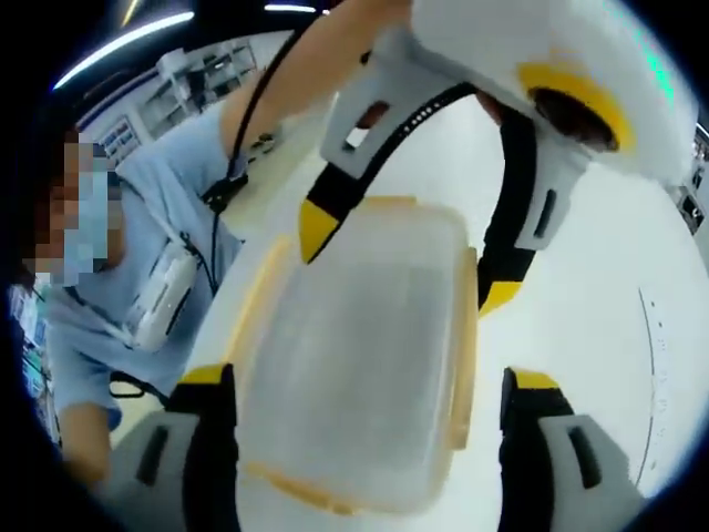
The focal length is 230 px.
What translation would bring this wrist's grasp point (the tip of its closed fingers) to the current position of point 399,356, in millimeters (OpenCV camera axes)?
(14, 17, 54)

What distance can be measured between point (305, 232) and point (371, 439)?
0.513 ft

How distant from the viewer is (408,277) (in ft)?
0.74

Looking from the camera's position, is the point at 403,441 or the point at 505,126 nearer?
the point at 505,126

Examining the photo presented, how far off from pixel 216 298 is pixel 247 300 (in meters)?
0.05

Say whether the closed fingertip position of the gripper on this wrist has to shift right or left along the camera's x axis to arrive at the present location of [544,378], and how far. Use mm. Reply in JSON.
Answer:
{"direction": "right", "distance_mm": 68}

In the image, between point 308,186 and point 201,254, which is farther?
point 308,186

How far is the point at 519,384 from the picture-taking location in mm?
78

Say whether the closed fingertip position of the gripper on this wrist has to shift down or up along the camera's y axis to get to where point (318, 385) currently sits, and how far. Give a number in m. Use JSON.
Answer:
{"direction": "down", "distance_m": 0.043}

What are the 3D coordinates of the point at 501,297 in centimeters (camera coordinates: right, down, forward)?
(7.7, 1.7, 12.0)

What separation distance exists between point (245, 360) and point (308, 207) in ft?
0.58

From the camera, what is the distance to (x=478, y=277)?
13.0 centimetres

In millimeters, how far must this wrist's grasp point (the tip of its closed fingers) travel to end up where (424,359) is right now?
62

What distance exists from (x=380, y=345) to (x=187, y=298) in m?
0.26

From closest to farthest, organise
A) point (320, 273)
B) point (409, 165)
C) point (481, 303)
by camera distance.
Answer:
point (481, 303), point (320, 273), point (409, 165)

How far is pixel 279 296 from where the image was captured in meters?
0.23

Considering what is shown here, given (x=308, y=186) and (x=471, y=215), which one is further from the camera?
(x=308, y=186)

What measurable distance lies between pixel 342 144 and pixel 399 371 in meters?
0.17

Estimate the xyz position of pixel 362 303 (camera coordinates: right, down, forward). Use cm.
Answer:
(-0.6, 3.3, 21.6)

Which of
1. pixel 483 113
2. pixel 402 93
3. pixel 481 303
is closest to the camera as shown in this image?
pixel 402 93

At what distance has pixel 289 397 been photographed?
0.560ft

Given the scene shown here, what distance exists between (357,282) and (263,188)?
5.128ft

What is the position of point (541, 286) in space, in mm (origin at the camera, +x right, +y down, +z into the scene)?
(177, 19, 192)

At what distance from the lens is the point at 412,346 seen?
0.606 ft

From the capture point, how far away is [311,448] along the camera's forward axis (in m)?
0.14

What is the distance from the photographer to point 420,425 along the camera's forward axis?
0.477ft

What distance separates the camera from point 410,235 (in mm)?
256
